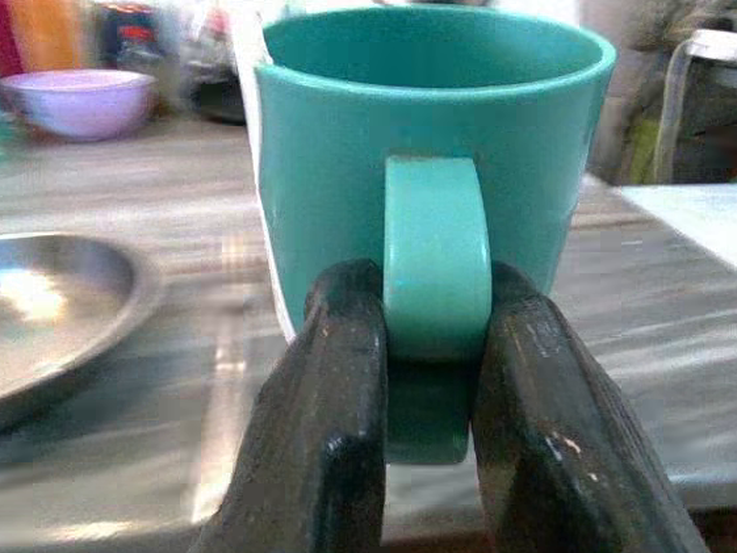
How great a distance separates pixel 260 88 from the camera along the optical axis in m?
0.099

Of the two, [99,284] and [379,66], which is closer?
[379,66]

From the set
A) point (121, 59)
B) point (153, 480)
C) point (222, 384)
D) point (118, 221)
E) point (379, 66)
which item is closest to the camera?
point (379, 66)

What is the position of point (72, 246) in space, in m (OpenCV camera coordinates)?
(-0.163, -0.017, 0.294)

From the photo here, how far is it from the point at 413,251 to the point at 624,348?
0.233 metres

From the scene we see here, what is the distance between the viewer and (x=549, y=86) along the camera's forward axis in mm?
85

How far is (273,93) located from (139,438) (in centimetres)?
17.0

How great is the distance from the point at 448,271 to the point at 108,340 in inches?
7.34

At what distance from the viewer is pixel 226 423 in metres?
0.220

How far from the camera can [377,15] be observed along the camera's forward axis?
0.150 meters

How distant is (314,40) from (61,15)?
0.662 meters

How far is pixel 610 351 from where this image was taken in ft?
0.870

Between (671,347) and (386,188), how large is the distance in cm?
24.6

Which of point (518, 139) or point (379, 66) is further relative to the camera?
point (379, 66)

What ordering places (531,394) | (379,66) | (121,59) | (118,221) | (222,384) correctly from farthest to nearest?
(121,59) > (118,221) > (222,384) > (379,66) > (531,394)

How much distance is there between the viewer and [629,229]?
41.5 centimetres

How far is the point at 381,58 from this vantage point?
15.8cm

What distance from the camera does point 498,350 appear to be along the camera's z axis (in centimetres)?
6.9

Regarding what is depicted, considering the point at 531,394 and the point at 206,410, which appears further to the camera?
the point at 206,410

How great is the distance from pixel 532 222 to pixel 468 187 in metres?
0.028

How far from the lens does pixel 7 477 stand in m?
0.196

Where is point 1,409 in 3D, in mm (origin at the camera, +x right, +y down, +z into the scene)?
(-133, 48, 194)

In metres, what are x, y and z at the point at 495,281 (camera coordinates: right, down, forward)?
(0.020, 0.001, 0.083)
